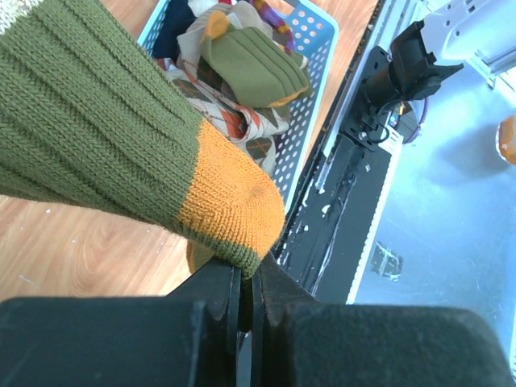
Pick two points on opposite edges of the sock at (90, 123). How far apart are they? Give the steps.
Real size: about 4.8 cm
Edges: (65, 202), (121, 27)
Size in pixels = sqrt((121 - 65)^2 + (202 - 27)^2) = 184 px
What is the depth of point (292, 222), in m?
0.474
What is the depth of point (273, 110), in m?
0.419
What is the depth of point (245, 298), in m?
0.090
